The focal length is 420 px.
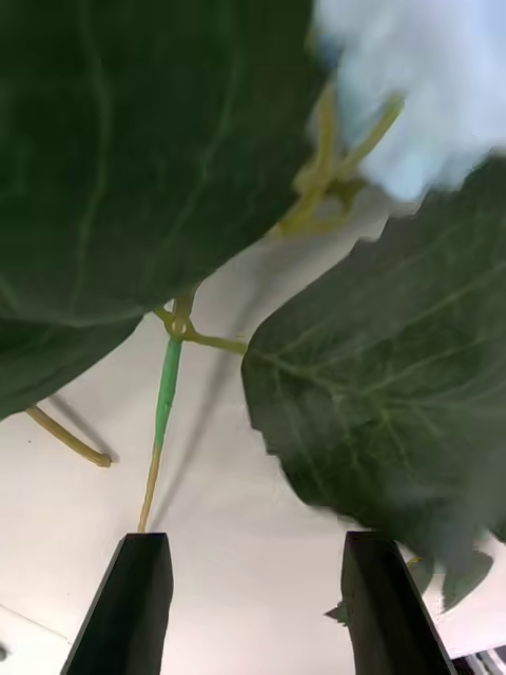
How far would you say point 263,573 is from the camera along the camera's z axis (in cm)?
17.9

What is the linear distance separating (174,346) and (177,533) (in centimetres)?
9.2

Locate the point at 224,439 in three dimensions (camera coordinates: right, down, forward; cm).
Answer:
(-0.8, 3.4, 13.9)

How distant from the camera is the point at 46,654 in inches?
9.78

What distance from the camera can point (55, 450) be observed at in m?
0.15

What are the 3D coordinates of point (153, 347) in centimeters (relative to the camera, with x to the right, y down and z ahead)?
(-2.8, 0.3, 12.2)

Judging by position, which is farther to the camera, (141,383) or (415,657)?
(141,383)

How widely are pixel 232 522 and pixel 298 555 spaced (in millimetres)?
33

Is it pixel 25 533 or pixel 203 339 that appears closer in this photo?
pixel 203 339

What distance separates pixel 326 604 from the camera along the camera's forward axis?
0.619ft

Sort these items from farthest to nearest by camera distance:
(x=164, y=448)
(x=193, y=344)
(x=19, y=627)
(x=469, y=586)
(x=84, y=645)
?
(x=19, y=627)
(x=469, y=586)
(x=164, y=448)
(x=193, y=344)
(x=84, y=645)

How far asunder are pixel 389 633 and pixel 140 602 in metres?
0.05

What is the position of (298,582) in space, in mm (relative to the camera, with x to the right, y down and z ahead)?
(22, 107, 181)

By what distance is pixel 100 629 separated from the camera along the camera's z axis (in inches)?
3.01

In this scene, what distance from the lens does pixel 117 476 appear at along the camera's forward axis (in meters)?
0.15

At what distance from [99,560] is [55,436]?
81 mm

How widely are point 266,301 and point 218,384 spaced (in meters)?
0.03

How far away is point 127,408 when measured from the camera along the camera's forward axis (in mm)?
137

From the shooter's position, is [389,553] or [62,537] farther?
[62,537]

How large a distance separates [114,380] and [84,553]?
105 mm

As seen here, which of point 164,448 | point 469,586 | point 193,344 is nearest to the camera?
point 193,344

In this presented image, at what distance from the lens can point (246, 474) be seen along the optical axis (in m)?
0.15

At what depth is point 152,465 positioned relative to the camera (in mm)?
150
